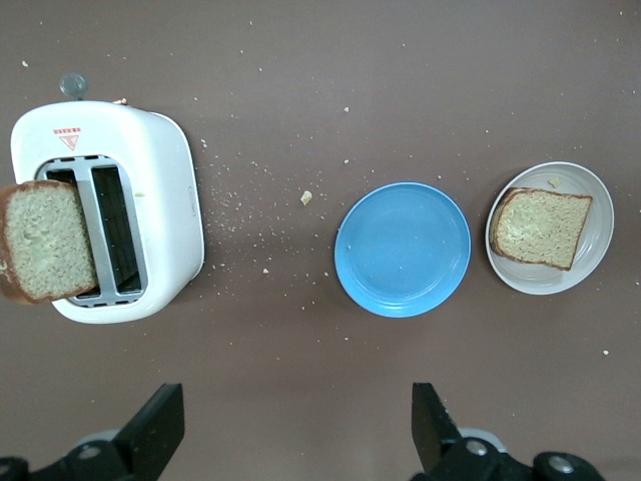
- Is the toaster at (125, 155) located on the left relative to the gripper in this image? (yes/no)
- Yes.
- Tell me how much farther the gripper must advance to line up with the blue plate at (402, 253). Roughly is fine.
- Approximately 0.41 m.
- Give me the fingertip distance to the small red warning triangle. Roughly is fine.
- Approximately 0.34 m.
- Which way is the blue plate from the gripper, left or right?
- Right.
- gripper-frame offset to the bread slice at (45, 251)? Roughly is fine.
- Left: 0.23 m / up: 0.04 m / forward: 0.17 m.
